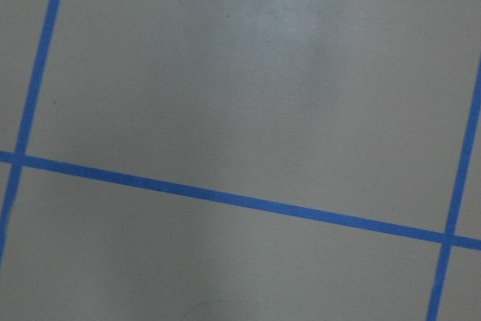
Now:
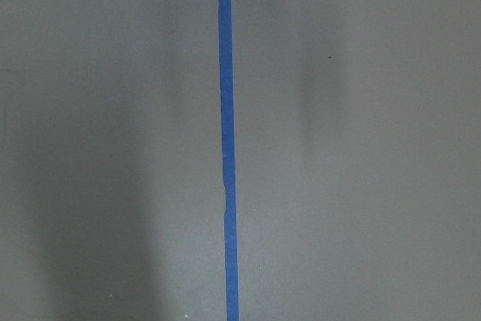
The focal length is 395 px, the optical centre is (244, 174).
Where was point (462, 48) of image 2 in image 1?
out of view
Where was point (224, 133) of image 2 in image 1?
out of view
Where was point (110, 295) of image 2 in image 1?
out of view
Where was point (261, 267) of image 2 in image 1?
out of view
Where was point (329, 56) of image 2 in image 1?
out of view
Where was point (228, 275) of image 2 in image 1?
out of view
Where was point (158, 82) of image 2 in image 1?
out of view
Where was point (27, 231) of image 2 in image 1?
out of view
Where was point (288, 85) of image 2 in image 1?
out of view
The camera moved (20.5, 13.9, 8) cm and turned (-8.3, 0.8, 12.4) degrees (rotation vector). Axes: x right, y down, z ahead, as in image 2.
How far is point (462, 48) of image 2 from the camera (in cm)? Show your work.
Match in image 1: out of view, so can't triangulate
Estimated depth: about 31.7 cm
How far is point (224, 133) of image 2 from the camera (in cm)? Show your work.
Match in image 1: out of view, so can't triangulate
Estimated depth: about 31.3 cm
